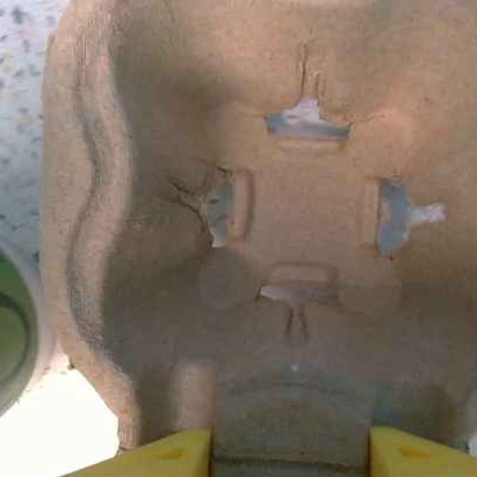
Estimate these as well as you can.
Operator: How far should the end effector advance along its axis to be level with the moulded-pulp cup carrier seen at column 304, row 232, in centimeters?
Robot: 5.3 cm.
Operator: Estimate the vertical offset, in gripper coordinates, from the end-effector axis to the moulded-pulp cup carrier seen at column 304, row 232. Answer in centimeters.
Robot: Up by 2.8 cm.
